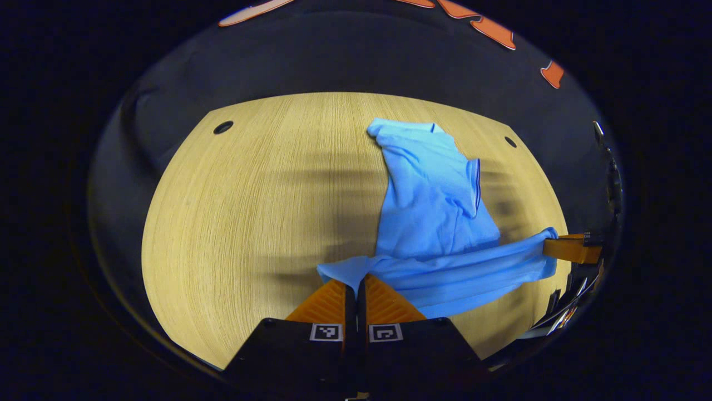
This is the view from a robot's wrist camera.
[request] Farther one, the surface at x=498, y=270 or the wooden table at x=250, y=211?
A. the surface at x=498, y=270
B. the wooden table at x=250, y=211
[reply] B. the wooden table at x=250, y=211
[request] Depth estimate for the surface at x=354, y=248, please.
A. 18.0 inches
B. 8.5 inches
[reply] B. 8.5 inches
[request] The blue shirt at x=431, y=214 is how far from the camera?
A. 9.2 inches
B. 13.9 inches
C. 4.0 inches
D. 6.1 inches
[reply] A. 9.2 inches
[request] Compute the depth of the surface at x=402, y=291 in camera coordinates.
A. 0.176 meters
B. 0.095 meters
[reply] A. 0.176 meters
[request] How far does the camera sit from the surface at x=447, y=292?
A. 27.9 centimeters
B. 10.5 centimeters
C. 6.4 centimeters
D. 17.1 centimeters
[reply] D. 17.1 centimeters
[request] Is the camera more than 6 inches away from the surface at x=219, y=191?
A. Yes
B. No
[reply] A. Yes
